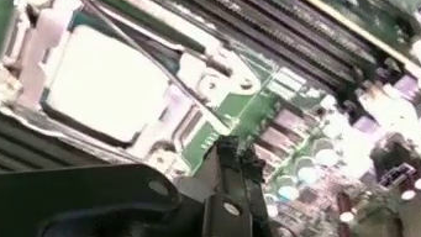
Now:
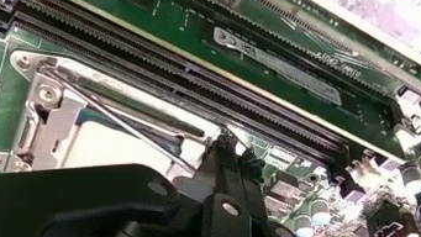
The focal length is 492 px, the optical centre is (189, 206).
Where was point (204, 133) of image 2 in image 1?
[205, 50]
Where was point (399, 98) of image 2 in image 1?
[418, 14]
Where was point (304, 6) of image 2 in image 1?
out of view
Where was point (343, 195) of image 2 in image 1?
[352, 122]
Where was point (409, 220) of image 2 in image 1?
[420, 165]
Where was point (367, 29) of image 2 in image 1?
out of view
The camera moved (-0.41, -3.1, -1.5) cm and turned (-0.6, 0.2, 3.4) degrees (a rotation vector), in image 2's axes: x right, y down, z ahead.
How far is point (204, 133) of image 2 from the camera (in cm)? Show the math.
Match in image 1: (205, 50)
Lens distortion: small
With the camera's turn undone = (205, 50) rotated by (0.6, -0.2, -3.4) degrees = (194, 44)
Disparity in y = 44 − 133 = -89 px
Pixels from centre = 44 − 206 = -162 px
Depth = (focal length × move down − pixels from centre × move ahead) ÷ disparity = (492 × (-3.1) − (-162) × (-1.5)) ÷ (-89) = (-1525.2 − 243) ÷ (-89) = -1768.2 ÷ (-89) = 19.9 cm
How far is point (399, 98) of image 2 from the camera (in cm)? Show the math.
Match in image 1: (418, 14)
Lens distortion: small
With the camera's turn undone = (418, 14) rotated by (0.6, -0.2, -3.4) degrees = (405, -5)
Disparity in y = -5 − 98 = -103 px
Pixels from centre = -5 − 206 = -211 px
Depth = (focal length × move down − pixels from centre × move ahead) ÷ disparity = (492 × (-3.1) − (-211) × (-1.5)) ÷ (-103) = (-1525.2 − 316.5) ÷ (-103) = -1841.7 ÷ (-103) = 17.9 cm
